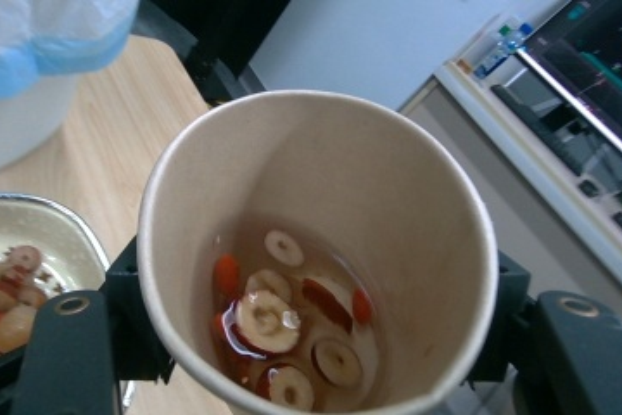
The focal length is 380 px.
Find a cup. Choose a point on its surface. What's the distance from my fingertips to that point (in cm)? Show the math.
Where the fingertips would meet: pixel (296, 229), depth ~ 11.2 cm
Cup: pixel (334, 173), depth ~ 11.2 cm
Ahead = object depth - fingertip depth = 11.2 - 11.2 = 0.0 cm
Right of the fingertips ~ 1.1 cm
Down from the fingertips ~ -1.7 cm
Distance = sqrt(ahead**2 + right**2 + down**2) = sqrt(0.0**2 + 1.1**2 + (-1.7)**2) = 2.0 cm
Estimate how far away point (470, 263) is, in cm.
7.4
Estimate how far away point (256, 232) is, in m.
0.129
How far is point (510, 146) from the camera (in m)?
1.152
